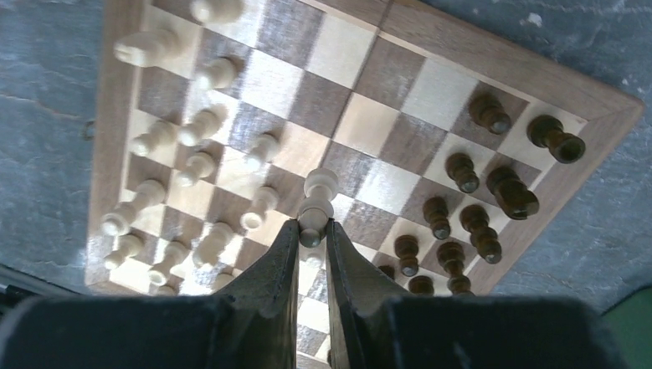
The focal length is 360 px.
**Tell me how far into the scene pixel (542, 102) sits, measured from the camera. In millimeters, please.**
191 mm

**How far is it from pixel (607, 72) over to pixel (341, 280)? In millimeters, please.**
213 mm

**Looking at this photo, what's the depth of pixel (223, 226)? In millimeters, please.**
246 mm

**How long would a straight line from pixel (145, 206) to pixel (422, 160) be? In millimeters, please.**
175 mm

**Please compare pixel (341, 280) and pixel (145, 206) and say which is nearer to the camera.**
pixel (341, 280)

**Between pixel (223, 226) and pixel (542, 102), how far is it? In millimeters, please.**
205 mm

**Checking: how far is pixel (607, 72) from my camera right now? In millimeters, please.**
204 mm

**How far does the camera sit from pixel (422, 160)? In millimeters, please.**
212 mm

